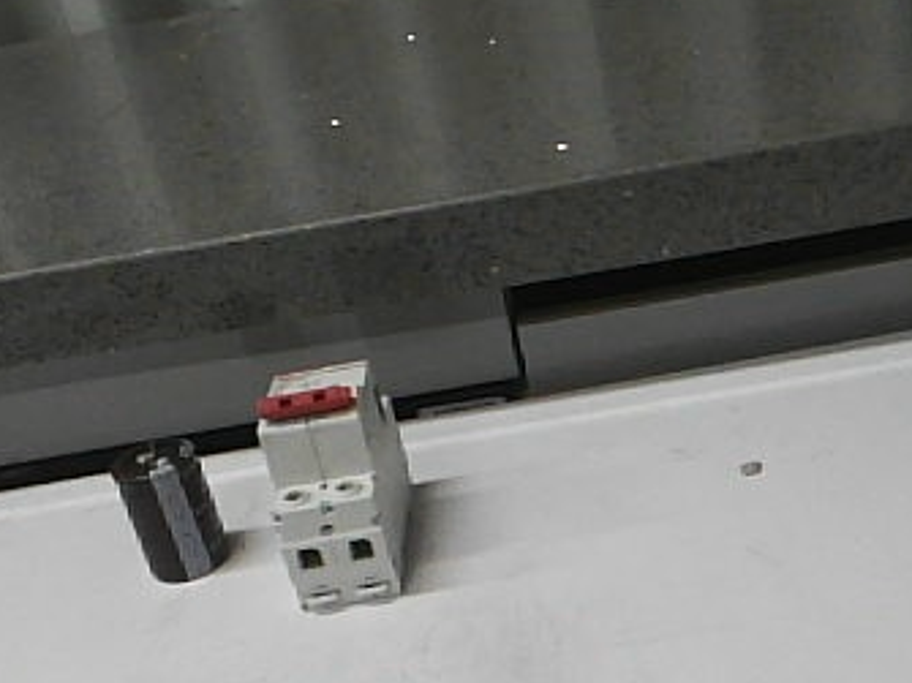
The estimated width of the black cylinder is 3 centimeters.
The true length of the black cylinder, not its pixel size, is 5 centimeters.
